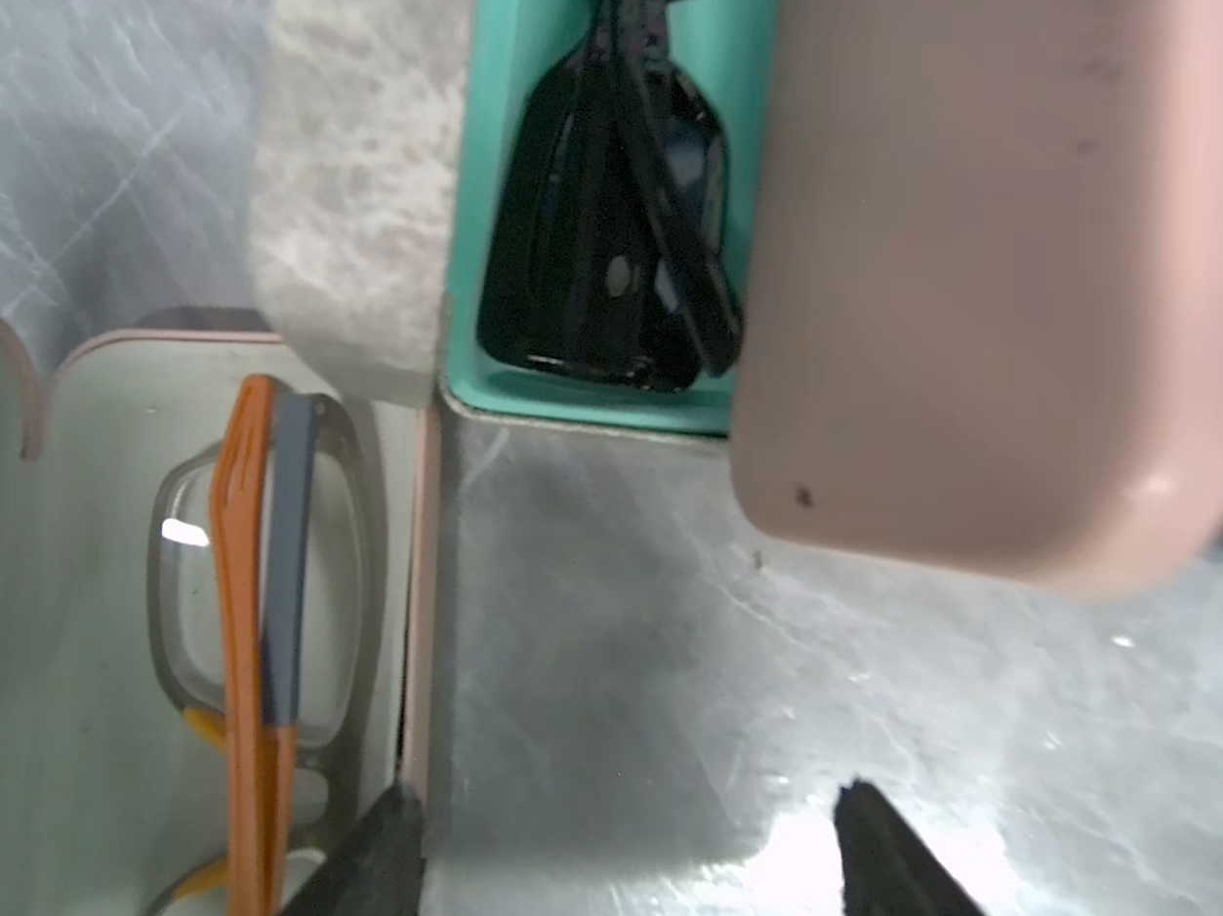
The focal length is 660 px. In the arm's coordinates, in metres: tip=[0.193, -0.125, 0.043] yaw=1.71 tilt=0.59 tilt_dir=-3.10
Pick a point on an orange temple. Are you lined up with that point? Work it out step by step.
Orange temple: pixel (245, 586)
Where the gripper would land: (634, 733)
Error right in the image ≈ -0.068 m
Error up in the image ≈ 0.030 m
Image right, in the arm's axes = (cos(yaw), sin(yaw)) = (cos(1.71), sin(1.71)) = (-0.139, 0.990)
Image up, in the arm's axes = (-sin(yaw), cos(yaw)) = (-0.990, -0.139)
Move = error right × image right + error up × image up = -0.068 × (-0.139, 0.990) + 0.030 × (-0.990, -0.139) = (-0.020, -0.071) m
Target = tip + move = (0.193, -0.125) + (-0.020, -0.071) = (0.173, -0.196) m
Distance to move = √((-0.020)² + (-0.071)²) = 0.074 m
Lined up (within 0.02 m)? 0.074 ≥ 0.02, so no
